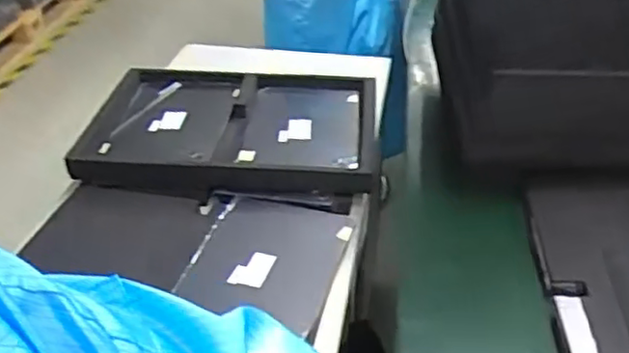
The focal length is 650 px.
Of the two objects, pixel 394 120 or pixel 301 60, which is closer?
pixel 301 60

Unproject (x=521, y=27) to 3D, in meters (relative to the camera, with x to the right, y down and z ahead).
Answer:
(0.185, -0.133, 0.583)

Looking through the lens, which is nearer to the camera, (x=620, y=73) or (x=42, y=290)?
(x=42, y=290)

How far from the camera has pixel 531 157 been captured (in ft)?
2.176

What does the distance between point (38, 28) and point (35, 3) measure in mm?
97

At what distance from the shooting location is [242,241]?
2.752 ft

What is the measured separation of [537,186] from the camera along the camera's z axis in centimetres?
67.0

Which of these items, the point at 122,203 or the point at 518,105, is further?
the point at 122,203

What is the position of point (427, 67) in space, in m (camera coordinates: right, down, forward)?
(0.167, -0.161, 0.959)

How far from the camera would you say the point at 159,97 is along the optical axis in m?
1.010

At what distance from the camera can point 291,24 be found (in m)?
1.415

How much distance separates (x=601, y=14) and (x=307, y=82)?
536 mm

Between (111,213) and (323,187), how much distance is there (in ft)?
0.947

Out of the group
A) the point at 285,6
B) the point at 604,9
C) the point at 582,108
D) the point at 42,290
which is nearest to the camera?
the point at 42,290

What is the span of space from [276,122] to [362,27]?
20.14 inches

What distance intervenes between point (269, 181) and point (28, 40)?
1.759m

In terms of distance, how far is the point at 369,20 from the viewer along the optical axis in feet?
4.584

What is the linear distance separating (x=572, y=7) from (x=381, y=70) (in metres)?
0.686

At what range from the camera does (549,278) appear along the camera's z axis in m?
0.591

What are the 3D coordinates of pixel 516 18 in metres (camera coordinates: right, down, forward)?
(0.180, -0.140, 0.580)

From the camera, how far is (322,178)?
0.854 m

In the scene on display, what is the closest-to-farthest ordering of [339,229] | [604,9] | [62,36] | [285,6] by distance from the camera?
1. [604,9]
2. [339,229]
3. [285,6]
4. [62,36]

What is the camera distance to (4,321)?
24.9 centimetres
